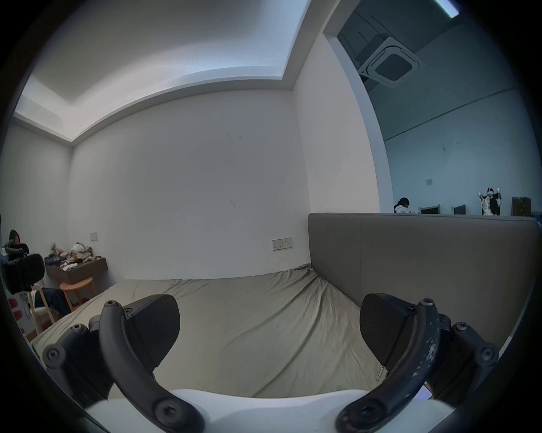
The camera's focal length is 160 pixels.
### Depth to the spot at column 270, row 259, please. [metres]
The spot at column 270, row 259 sits about 1.39 m away.

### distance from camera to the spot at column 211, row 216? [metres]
Its depth is about 1.30 m.

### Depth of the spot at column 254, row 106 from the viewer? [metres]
Roughly 1.34 m from the viewpoint.

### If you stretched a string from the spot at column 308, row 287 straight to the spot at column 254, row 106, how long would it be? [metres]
I get 1.68 m.

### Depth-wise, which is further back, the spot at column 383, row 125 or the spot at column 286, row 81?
The spot at column 383, row 125 is further.

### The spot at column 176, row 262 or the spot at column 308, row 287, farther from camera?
The spot at column 176, row 262 is the farther one.

